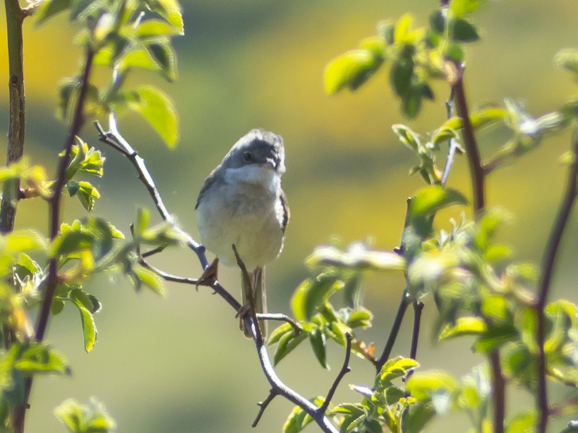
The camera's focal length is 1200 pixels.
Q: distance between the thin bare twig at pixel (402,301) and the green leaf at pixel (86,316)? Answer: 194 millimeters
Of the two, the green leaf at pixel (86,316) and the surface at (425,45), which one is farther back? Answer: the green leaf at pixel (86,316)
How far does the thin bare twig at pixel (402,301) lie from the point of view of this shot? Answer: 753 millimeters
Distance of the surface at (420,51) relative to the surface at (426,200)? Answer: 71 millimeters
What's the distance from my viewpoint to the surface at (426,200)? Answer: 552 millimeters
Camera-to-surface at (420,51) range? Answer: 562 millimeters
Quick one: depth of the surface at (134,56)? Answer: 594 millimeters
